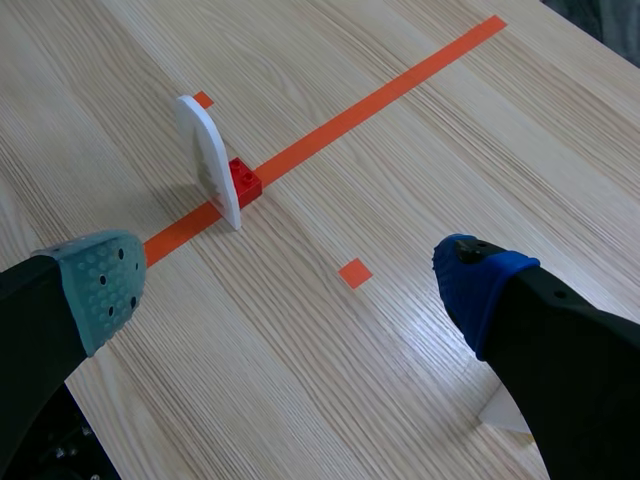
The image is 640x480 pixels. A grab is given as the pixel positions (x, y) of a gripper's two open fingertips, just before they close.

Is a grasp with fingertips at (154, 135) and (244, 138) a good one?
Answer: Yes

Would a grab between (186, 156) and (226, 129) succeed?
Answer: Yes

